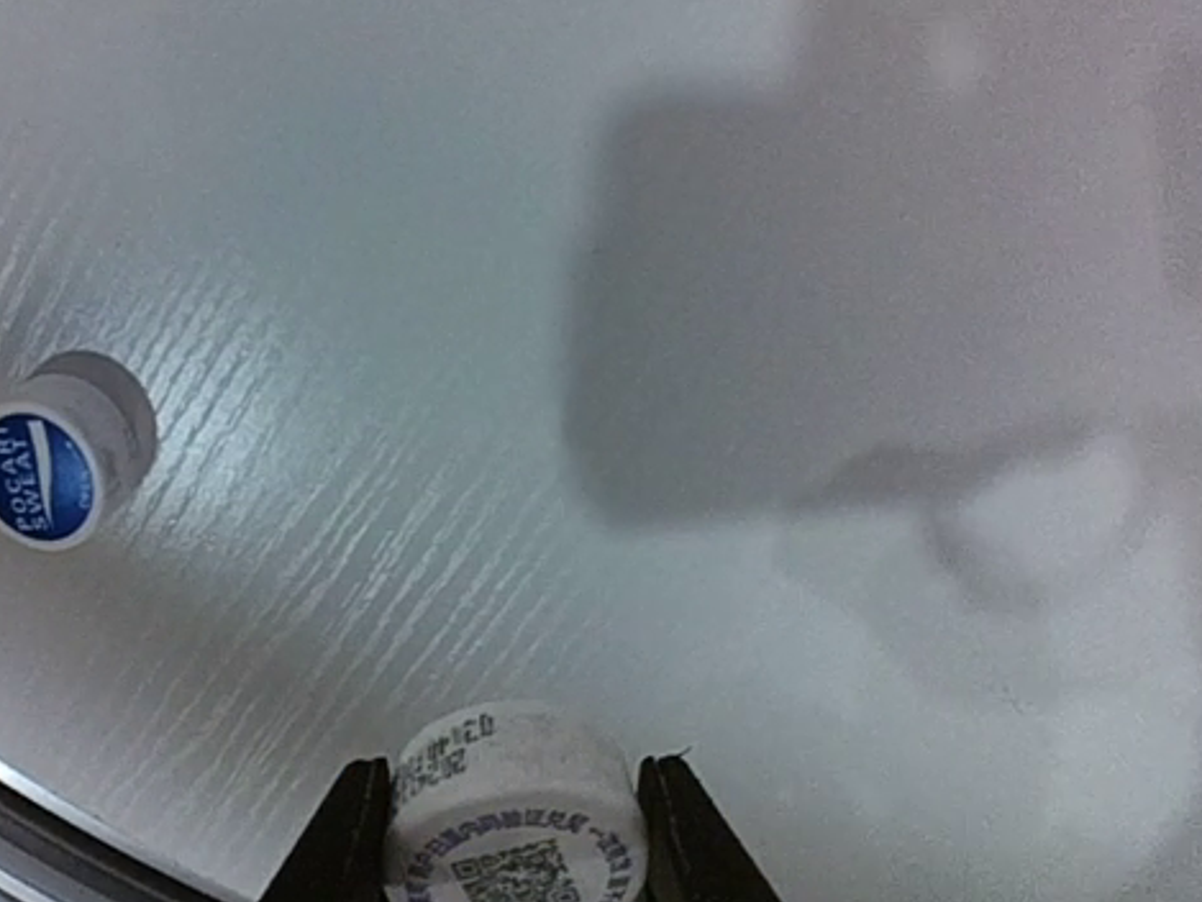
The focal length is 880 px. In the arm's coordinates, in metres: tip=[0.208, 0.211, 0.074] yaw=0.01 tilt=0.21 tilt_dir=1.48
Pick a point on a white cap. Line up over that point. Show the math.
White cap: pixel (518, 839)
Spot straight below the gripper: (514, 800)
Error right in the image: about 0.000 m
Error up in the image: about 0.006 m (measured parallel to the ground, though from here the point appears below the landing spot)
Image right, in the arm's axes = (cos(yaw), sin(yaw)) = (cos(0.01), sin(0.01)) = (1.000, 0.010)
Image up, in the arm's axes = (-sin(yaw), cos(yaw)) = (-0.010, 1.000)
Move = error right * image right + error up * image up = 0.000 * (1.000, 0.010) + 0.006 * (-0.010, 1.000) = (0.000, 0.006) m
Target = tip + move = (0.208, 0.211) + (0.000, 0.006) = (0.208, 0.217) m
Distance to move = sqrt(0.000^2 + 0.006^2) = 0.006 m
Already lined up (within 0.02 m)? 0.006 < 0.02, so yes
